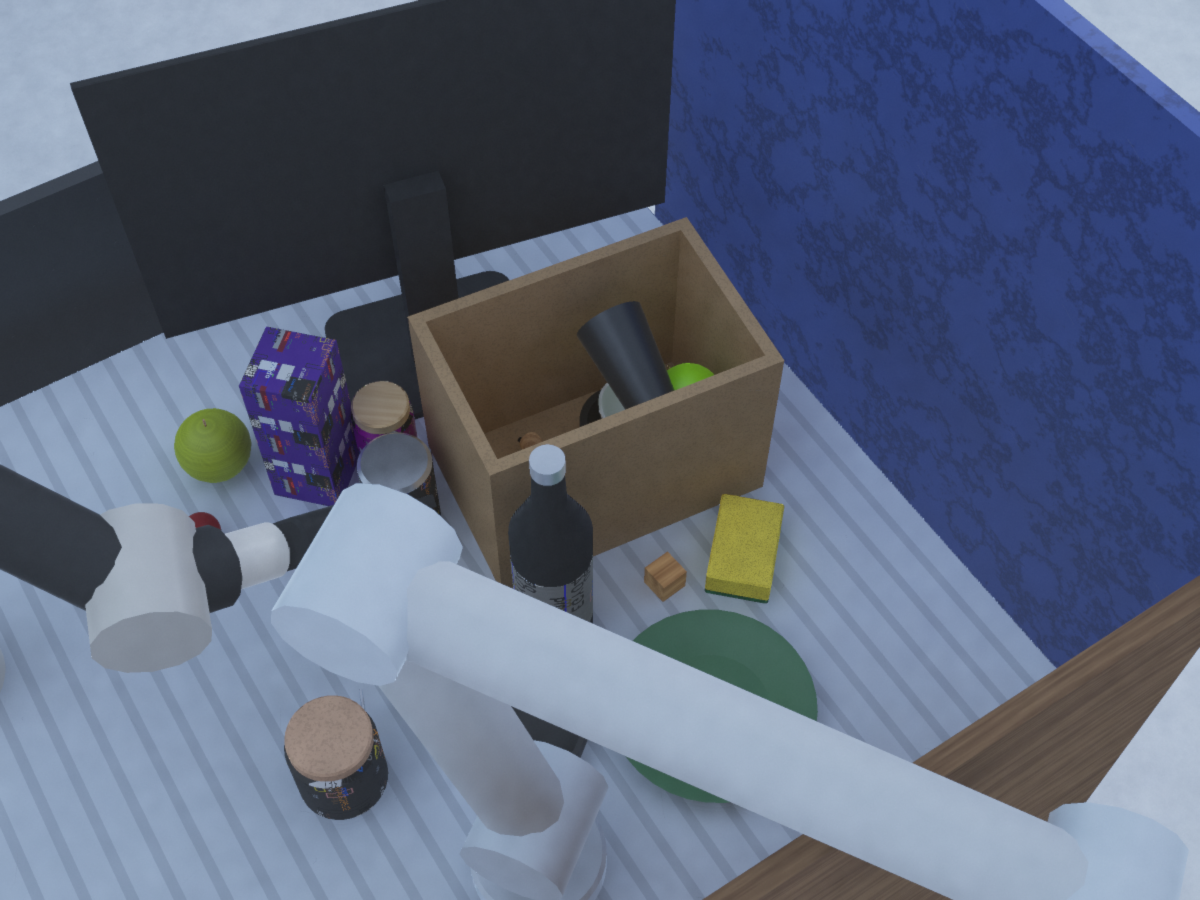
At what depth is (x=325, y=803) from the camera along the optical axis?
1363 mm

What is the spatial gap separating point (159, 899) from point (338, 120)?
2.363 ft

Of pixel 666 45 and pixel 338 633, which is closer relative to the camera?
pixel 338 633

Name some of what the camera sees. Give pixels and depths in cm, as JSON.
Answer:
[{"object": "sponge", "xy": [744, 548], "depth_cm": 152.3}, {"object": "block", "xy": [665, 576], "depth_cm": 151.1}]

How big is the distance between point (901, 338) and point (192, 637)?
2.809 ft

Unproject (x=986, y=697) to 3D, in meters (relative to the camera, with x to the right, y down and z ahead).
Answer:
(0.375, 0.240, 1.472)

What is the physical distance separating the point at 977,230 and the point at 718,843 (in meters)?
0.633

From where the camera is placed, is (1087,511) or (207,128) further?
(1087,511)

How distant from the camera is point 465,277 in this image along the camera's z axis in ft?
5.752

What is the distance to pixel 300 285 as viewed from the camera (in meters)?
1.539

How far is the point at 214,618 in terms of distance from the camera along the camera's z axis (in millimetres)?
1518

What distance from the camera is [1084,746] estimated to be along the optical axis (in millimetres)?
1326

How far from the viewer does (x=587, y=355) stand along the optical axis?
161.2 cm

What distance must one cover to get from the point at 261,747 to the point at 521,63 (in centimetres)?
68.8

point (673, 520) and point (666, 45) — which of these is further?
point (673, 520)

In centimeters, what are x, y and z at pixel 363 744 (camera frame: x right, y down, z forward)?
(-20.7, 25.8, 133.2)

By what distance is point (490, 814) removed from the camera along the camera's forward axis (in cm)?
120.6

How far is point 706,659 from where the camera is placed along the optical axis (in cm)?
148.9
